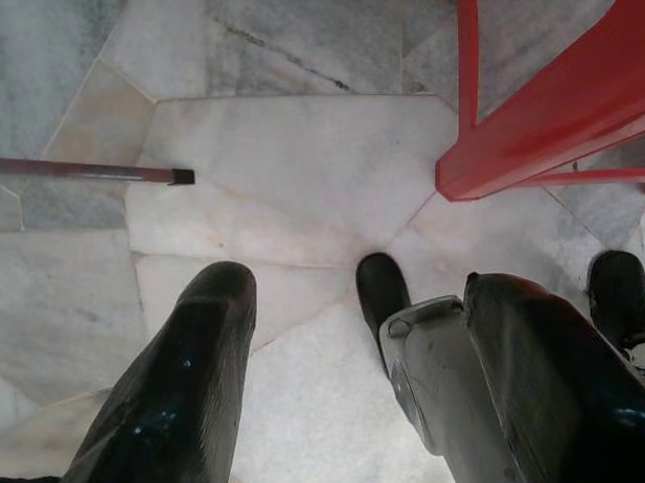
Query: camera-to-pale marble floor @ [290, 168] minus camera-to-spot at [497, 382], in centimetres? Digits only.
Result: 54.7
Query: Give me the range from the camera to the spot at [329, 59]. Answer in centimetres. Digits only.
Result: 62.3
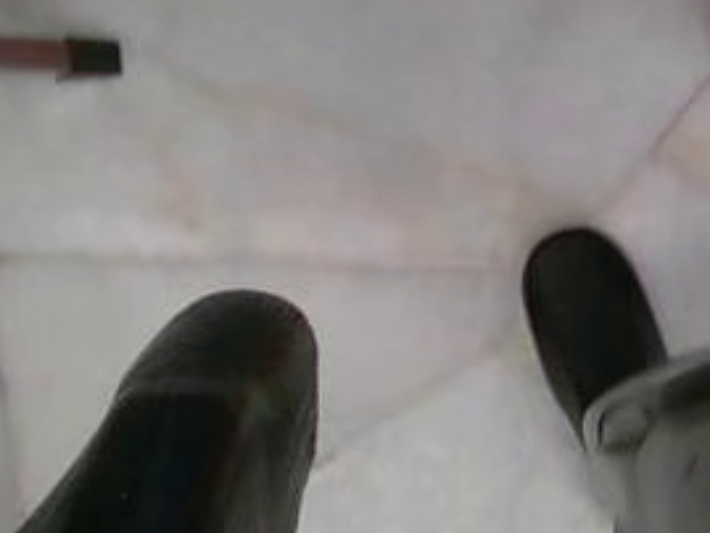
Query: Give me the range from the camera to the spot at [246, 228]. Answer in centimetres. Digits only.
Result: 66.4
